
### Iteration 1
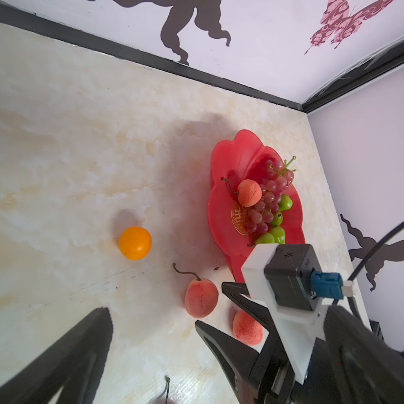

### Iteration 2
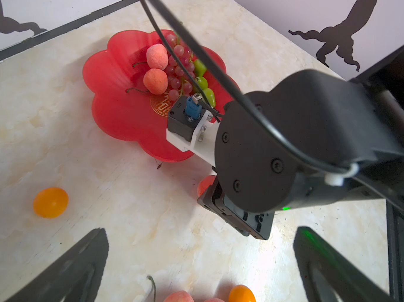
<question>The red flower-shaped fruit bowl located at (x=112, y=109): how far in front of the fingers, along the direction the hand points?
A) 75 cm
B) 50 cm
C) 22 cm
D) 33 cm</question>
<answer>C</answer>

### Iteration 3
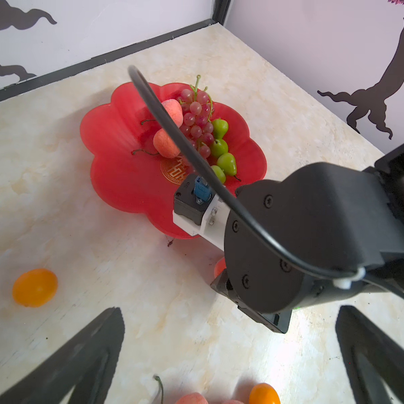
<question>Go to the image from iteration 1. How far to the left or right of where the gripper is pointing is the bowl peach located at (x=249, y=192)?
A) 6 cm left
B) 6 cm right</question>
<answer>B</answer>
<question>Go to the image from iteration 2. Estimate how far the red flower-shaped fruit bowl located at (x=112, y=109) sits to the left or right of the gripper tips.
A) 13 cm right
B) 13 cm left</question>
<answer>B</answer>
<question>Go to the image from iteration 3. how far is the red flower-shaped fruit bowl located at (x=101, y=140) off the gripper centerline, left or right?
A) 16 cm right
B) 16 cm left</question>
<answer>B</answer>
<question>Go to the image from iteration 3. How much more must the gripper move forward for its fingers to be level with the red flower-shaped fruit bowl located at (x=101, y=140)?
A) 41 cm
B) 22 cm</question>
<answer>B</answer>
